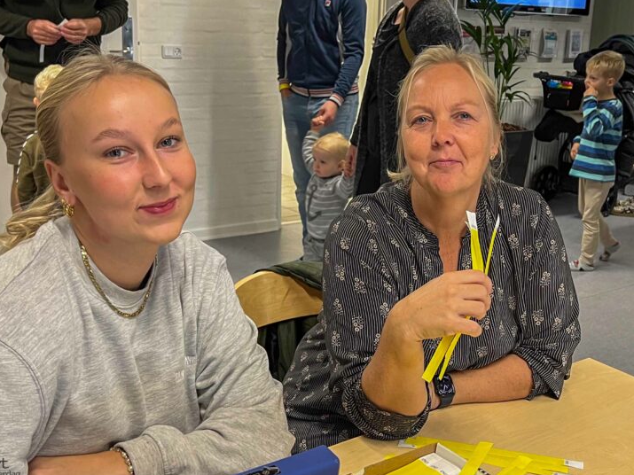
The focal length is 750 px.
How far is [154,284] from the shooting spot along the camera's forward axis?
1.14 metres

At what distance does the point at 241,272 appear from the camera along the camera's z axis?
4.09m

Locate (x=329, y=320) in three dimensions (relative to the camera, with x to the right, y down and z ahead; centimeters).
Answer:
(2, 16, 141)

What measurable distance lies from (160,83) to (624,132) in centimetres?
414

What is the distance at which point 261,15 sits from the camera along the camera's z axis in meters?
4.58

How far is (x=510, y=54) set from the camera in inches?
210

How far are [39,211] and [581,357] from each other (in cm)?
261

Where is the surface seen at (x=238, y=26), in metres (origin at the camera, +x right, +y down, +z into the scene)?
(-0.47, -1.26, 4.52)

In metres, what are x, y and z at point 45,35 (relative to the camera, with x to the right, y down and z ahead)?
(-1.19, -0.89, 3.41)

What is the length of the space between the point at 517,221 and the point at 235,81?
331 cm

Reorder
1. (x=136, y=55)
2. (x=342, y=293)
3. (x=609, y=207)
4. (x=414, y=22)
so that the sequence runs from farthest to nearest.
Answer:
(x=609, y=207) → (x=136, y=55) → (x=414, y=22) → (x=342, y=293)

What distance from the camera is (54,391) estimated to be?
99 centimetres

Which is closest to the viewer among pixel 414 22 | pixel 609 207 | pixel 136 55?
pixel 414 22

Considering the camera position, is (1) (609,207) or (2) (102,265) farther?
(1) (609,207)

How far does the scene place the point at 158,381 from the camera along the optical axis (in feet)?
3.70

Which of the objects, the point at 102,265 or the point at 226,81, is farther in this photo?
the point at 226,81

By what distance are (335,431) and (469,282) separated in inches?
19.9

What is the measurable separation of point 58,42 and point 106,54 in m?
2.56

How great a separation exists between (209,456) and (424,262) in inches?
23.2

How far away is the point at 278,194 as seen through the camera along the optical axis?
16.3 ft

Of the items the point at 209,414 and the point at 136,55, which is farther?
the point at 136,55

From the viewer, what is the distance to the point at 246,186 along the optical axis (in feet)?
15.9

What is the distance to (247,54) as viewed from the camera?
4.61m
